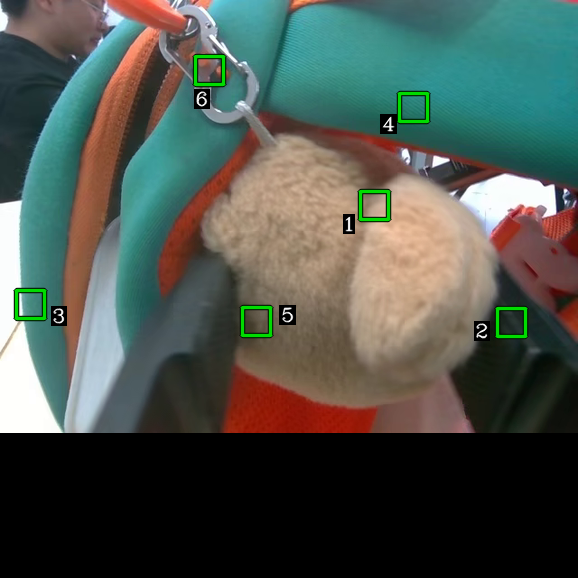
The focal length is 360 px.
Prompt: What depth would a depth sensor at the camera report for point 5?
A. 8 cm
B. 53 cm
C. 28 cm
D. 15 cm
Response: A.

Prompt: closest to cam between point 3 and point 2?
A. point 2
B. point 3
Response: A.

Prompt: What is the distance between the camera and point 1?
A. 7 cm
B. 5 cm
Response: A.

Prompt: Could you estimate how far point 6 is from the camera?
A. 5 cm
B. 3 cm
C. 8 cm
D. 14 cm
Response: C.

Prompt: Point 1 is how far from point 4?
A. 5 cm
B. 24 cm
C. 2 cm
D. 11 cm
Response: C.

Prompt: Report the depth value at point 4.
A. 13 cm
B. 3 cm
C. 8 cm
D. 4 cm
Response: C.

